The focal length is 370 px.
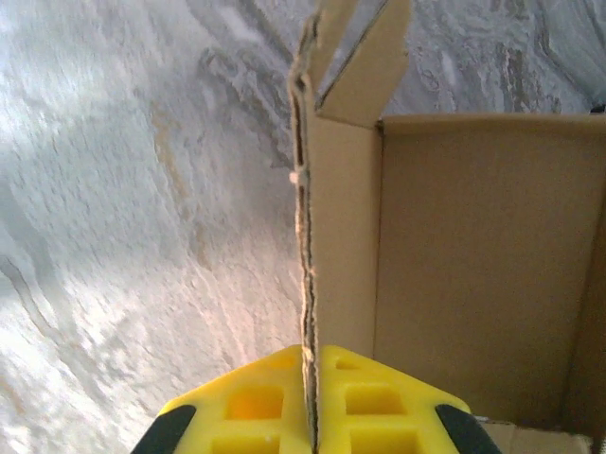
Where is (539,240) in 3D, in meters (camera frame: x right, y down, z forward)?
(0.143, 0.008, 0.228)

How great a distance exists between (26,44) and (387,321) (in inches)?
11.78

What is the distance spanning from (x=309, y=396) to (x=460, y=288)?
204 millimetres

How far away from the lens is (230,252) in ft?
0.883

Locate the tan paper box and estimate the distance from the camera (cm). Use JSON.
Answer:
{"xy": [473, 265], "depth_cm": 23.7}

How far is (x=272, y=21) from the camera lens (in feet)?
0.964

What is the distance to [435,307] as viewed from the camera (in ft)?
0.810

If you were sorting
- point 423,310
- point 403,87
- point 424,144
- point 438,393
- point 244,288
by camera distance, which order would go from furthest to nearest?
point 403,87
point 244,288
point 423,310
point 424,144
point 438,393

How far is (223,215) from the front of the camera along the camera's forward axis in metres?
0.270

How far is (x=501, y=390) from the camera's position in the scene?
253 millimetres

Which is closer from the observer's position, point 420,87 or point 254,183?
point 254,183

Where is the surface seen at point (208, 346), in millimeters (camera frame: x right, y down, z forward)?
(-69, 83, 259)

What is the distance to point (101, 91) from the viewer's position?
0.250 m

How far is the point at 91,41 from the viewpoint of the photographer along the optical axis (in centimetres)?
25.1

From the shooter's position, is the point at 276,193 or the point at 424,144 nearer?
the point at 424,144

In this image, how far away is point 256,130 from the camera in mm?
283

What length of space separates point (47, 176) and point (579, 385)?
36.6 centimetres

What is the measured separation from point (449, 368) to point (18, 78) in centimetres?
34.3
